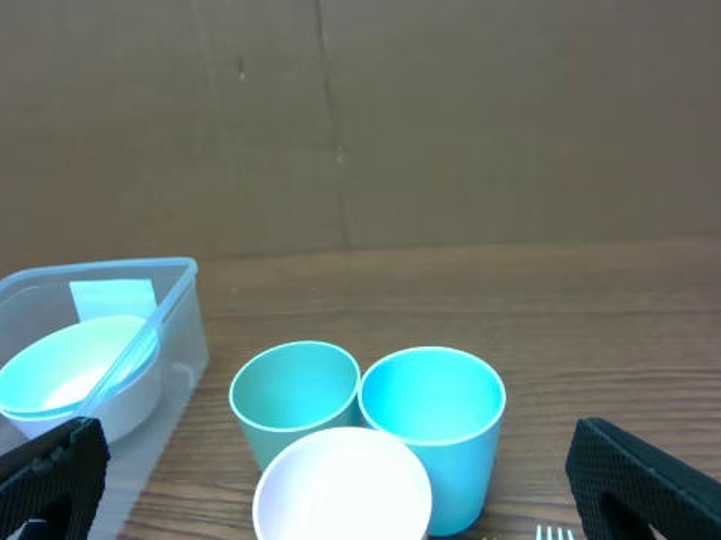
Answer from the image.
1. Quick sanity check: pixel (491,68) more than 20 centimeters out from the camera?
Yep
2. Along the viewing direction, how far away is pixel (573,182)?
56.7 centimeters
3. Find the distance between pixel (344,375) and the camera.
29.7 centimeters
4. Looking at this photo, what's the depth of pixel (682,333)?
42.0 centimeters
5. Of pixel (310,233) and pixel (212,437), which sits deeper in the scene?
Pixel (310,233)
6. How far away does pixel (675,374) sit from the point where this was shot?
37.8 centimeters
